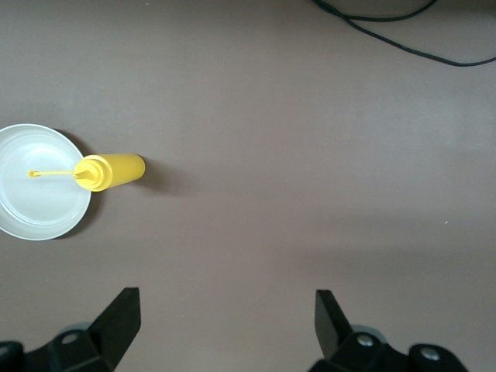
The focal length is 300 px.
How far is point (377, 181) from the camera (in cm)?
53.0
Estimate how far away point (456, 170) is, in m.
0.53
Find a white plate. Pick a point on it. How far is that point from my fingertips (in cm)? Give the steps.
Where the fingertips would meet: pixel (230, 296), depth ≈ 16.4 cm
White plate: pixel (42, 207), depth ≈ 52.6 cm
Forward = object depth - fingertip depth = 52.6 - 16.4 = 36.2 cm
Right of the fingertips ≈ -35.7 cm
Down from the fingertips ≈ -2.4 cm
Straight-line distance = √(forward² + right² + down²) = √(36.2² + (-35.7)² + (-2.4)²) = 50.9 cm
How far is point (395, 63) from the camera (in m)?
0.51
